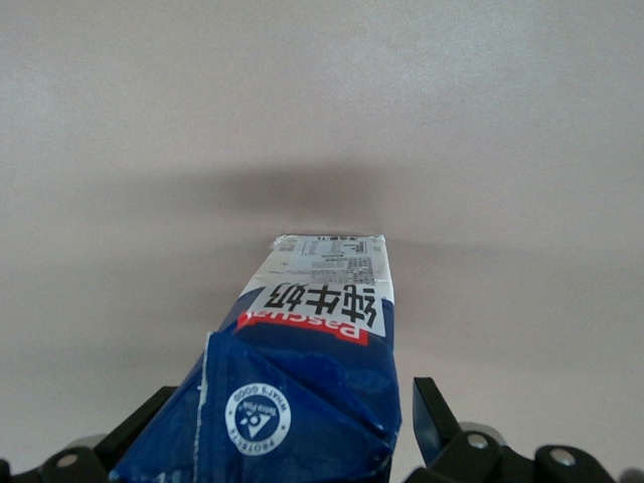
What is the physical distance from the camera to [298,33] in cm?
23.1

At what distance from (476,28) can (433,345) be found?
208mm

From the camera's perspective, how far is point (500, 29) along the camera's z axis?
22.1cm

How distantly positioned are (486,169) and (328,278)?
0.434 feet

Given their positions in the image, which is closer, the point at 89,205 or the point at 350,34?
the point at 350,34

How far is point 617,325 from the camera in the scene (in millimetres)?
268

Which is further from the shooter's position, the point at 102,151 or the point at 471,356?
the point at 471,356

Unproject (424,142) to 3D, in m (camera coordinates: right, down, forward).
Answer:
(0.062, -0.063, 0.243)

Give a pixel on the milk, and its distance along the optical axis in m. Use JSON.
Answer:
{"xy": [311, 342], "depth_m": 0.124}

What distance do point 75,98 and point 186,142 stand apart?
78mm

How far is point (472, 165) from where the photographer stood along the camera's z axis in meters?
0.244

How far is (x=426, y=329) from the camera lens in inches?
11.04

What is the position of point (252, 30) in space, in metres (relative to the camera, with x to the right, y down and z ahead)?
(-0.043, -0.128, 0.232)

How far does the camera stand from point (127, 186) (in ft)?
0.878

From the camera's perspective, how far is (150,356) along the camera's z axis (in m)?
0.307

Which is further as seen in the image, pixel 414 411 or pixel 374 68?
pixel 374 68

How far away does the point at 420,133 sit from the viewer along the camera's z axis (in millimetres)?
241

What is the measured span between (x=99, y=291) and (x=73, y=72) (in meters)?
0.154
